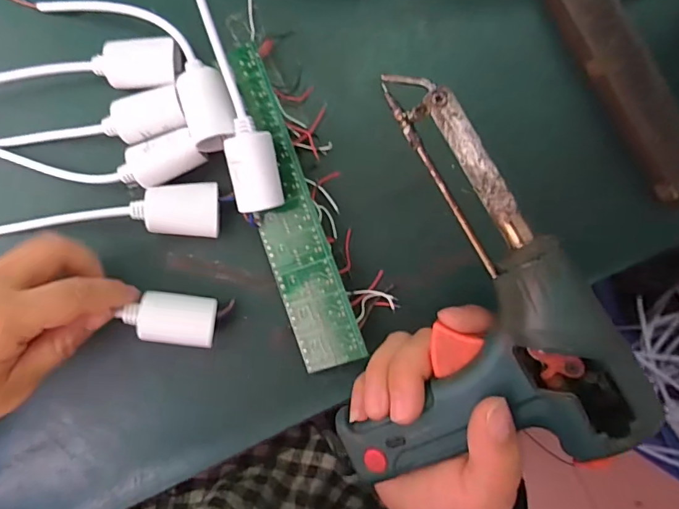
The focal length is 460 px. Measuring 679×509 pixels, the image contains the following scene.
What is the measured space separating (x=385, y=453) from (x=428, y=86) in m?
0.18

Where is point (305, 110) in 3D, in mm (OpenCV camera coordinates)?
(-23, -94, 295)

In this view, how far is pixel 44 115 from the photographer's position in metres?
0.29

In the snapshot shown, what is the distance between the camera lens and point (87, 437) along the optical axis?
0.951 ft

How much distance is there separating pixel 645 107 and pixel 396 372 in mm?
219

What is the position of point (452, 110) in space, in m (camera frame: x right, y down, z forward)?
(0.052, -0.067, 0.215)

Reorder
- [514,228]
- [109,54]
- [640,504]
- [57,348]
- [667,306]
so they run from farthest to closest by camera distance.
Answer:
[640,504] > [667,306] > [109,54] > [57,348] > [514,228]

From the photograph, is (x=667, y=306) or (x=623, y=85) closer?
(x=623, y=85)

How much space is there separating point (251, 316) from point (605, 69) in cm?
26.3

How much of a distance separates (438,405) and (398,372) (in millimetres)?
23

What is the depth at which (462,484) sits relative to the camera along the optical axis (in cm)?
22.3

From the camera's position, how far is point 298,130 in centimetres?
28.5

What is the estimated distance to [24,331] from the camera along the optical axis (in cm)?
21.5

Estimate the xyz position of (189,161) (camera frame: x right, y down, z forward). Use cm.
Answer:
(-9.0, -5.6, 26.7)

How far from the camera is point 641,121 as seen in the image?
11.29 inches

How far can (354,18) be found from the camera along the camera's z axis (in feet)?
0.98

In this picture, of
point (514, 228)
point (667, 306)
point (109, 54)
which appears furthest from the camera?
point (667, 306)

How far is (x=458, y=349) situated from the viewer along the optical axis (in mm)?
230

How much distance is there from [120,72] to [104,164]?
0.189 feet

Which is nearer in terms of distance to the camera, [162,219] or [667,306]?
[162,219]

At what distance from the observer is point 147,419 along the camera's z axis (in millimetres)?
288

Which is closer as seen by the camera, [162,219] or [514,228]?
[514,228]

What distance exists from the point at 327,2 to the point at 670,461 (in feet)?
2.22
